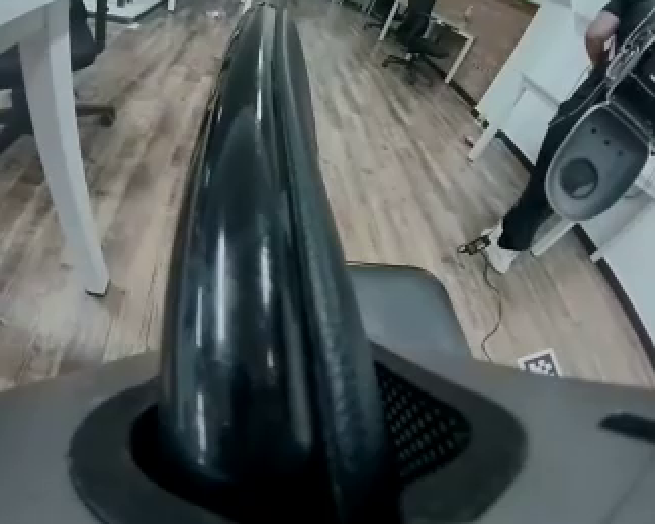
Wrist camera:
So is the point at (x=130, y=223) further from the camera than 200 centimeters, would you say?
No
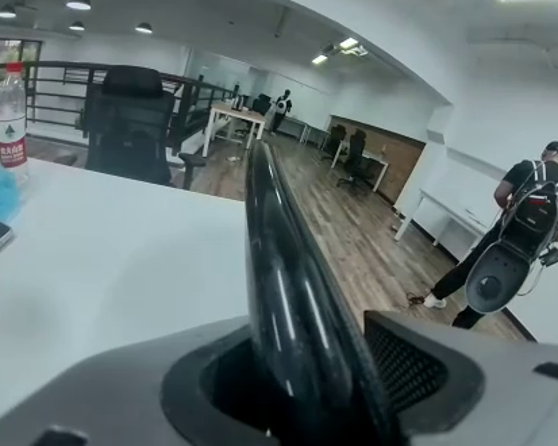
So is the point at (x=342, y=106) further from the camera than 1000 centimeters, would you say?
No
